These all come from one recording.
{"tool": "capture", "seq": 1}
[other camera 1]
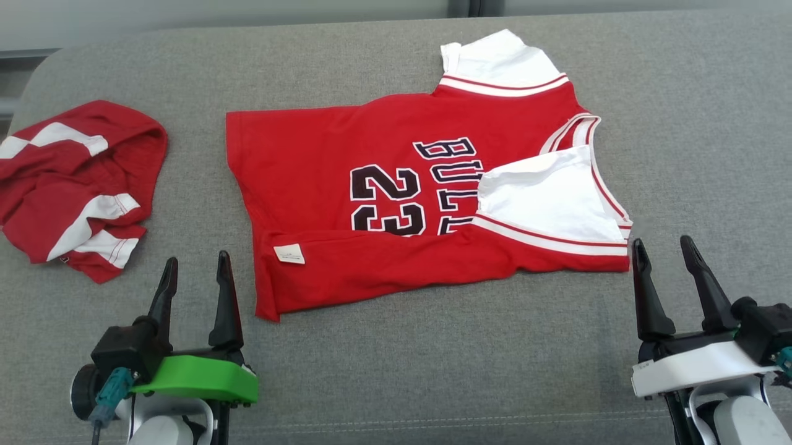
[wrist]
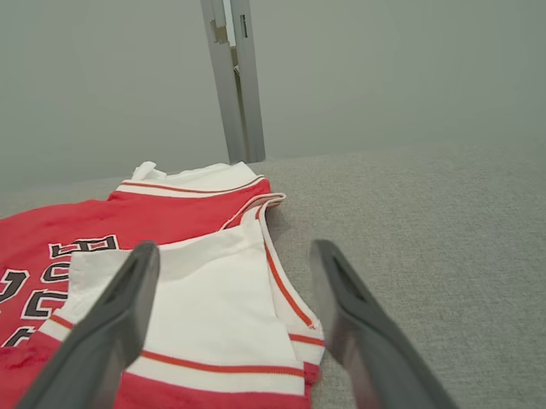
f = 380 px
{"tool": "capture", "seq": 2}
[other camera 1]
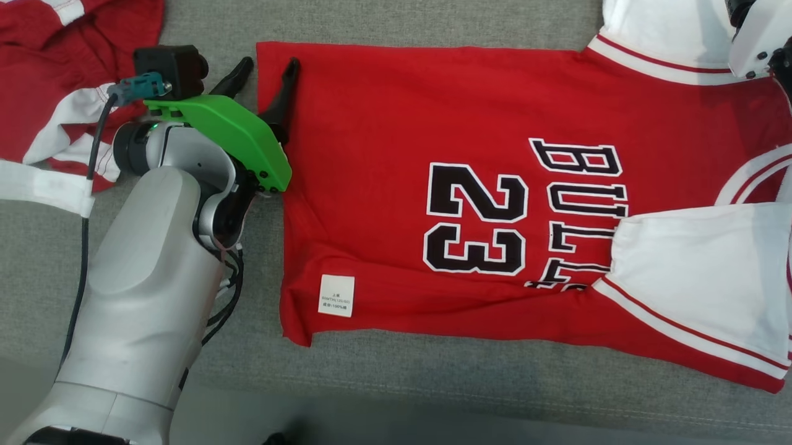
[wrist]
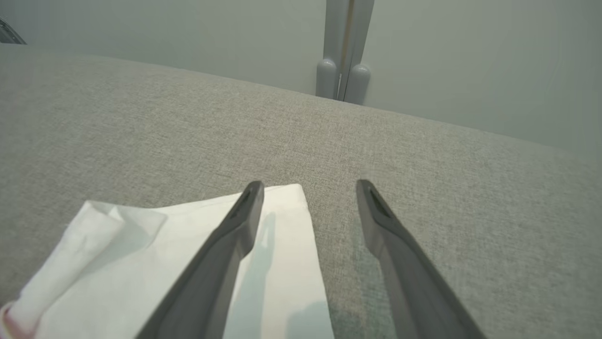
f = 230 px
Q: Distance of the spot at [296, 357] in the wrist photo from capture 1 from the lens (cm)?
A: roughly 19.5 cm
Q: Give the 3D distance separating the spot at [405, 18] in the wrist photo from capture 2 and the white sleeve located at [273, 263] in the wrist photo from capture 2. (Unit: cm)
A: roughly 40.3 cm
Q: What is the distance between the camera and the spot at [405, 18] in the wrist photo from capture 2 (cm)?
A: roughly 35.2 cm
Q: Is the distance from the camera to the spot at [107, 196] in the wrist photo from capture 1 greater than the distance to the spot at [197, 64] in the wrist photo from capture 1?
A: no
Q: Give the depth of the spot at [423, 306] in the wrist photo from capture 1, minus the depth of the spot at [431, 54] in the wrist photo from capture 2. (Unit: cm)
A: -14.2 cm
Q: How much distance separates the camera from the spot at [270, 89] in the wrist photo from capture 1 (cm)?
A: roughly 70.3 cm
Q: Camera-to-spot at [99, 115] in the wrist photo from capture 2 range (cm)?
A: roughly 18.2 cm
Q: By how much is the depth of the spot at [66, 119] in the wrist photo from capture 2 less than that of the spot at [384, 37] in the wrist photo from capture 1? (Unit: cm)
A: 48.1 cm
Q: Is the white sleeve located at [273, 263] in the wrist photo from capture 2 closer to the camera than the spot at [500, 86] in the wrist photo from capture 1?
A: yes
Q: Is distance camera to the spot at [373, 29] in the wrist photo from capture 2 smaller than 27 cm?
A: no
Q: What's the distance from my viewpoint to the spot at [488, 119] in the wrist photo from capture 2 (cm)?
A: roughly 43.9 cm
